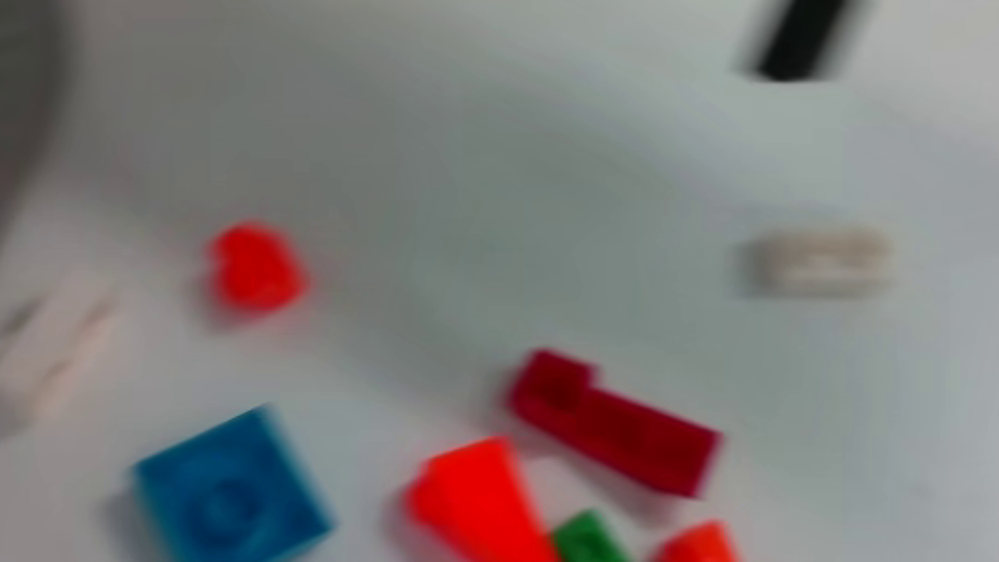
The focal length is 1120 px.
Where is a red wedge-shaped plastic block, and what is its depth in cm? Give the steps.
Location: (469, 494)
Endpoints: (443, 537), (527, 499)
Apparent size = √((527 - 443)² + (537 - 499)²) = 92 px
Actual size ≈ 2.0 cm
Depth = focal length · actual size / apparent size = 1120 · 2.0 / 92 = 24.3 cm
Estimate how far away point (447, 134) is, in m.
0.292
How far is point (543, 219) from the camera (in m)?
0.290
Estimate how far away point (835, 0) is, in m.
0.207
